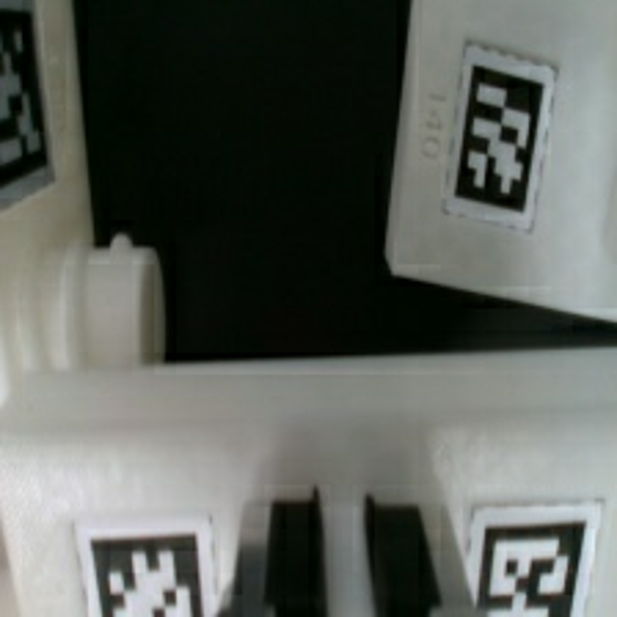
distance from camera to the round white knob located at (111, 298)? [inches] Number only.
3.8

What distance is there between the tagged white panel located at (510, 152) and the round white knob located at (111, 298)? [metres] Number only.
0.103

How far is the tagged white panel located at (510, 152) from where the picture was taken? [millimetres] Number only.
118

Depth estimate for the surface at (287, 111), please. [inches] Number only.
5.0

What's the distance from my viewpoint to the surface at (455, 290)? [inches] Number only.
5.4

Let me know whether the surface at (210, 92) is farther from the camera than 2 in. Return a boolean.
true

